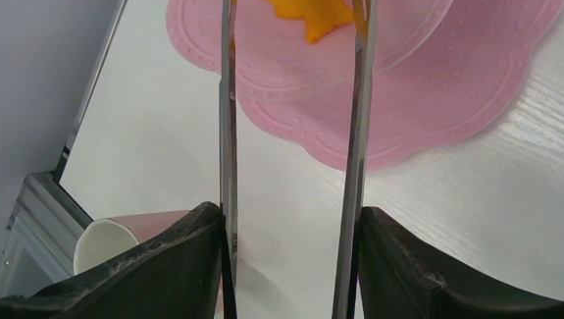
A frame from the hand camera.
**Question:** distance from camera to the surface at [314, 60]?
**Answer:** About 22.0 cm

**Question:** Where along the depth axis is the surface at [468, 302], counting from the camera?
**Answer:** About 6.2 cm

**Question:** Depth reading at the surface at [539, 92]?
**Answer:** About 26.6 cm

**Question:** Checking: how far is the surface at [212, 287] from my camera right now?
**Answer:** About 12.5 cm

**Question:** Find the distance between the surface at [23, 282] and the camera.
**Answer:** About 57.2 cm

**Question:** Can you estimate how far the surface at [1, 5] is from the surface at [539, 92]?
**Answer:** About 49.3 cm

